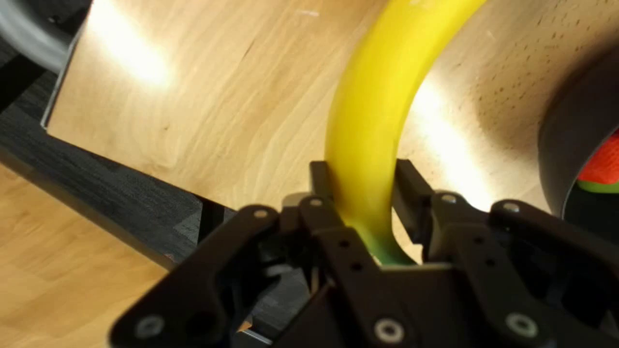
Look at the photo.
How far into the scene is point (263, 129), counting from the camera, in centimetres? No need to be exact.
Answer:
About 23 cm.
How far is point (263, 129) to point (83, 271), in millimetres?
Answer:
About 451 mm.
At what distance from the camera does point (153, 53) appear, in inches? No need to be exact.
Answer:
About 8 in.
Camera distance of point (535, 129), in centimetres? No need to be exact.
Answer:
About 26 cm.
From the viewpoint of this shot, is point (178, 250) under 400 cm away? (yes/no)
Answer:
Yes.
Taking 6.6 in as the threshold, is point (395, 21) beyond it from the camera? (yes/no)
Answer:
No.
